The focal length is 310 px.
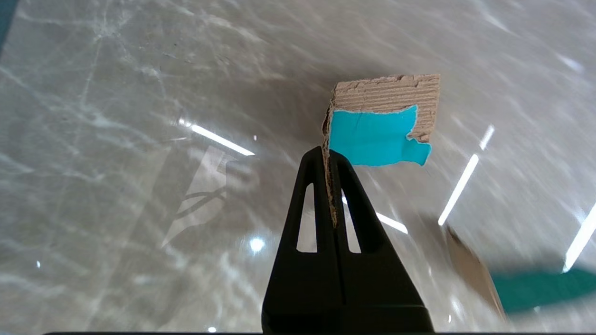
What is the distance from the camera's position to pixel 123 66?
0.499ft

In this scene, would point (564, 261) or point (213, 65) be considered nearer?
point (213, 65)

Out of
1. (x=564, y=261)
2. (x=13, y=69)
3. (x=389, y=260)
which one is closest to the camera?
(x=389, y=260)

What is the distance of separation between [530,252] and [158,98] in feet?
0.802

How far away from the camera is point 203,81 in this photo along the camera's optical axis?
0.158 m

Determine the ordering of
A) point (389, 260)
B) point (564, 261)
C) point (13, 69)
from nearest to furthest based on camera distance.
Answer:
point (389, 260) < point (13, 69) < point (564, 261)

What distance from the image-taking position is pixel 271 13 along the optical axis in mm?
159

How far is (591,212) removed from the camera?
200 mm

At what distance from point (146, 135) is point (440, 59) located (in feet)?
0.543

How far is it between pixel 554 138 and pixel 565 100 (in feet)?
0.079

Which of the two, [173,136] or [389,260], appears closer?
[389,260]

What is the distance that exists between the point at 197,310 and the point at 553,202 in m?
0.231

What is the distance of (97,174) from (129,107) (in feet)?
0.126

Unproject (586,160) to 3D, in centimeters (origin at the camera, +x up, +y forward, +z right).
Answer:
(0.4, 19.5, 18.5)

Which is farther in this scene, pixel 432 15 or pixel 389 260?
pixel 432 15

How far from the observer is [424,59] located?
17.3 cm

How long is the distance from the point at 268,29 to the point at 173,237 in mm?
122

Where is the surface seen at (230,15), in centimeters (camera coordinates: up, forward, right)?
(7.7, 15.6, -3.4)

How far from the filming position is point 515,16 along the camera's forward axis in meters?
0.178

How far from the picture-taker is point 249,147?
16.6 cm

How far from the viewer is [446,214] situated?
0.187 m

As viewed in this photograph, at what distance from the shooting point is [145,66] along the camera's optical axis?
6.05 inches

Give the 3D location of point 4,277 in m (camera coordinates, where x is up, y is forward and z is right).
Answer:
(-0.057, 0.158, -0.153)
